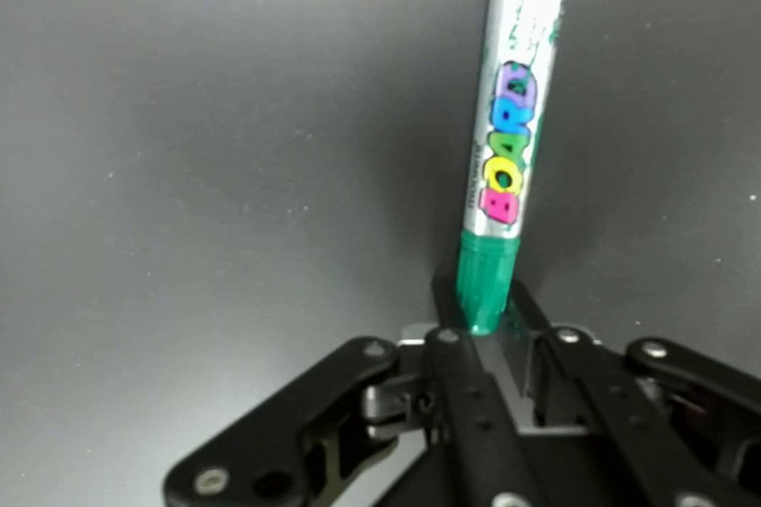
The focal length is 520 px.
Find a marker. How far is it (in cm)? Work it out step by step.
Location: (490, 184)
Edge pixels: (471, 160), (532, 169)
Size in the image = sqrt((532 - 471)**2 + (169 - 160)**2) = 62 px
Real size ~ 1.7 cm
Depth = focal length * real size / size in the image = 520 * 1.7 / 62 = 14.3 cm
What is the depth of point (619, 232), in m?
0.17
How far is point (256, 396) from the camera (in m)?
0.18
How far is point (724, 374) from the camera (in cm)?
11.2
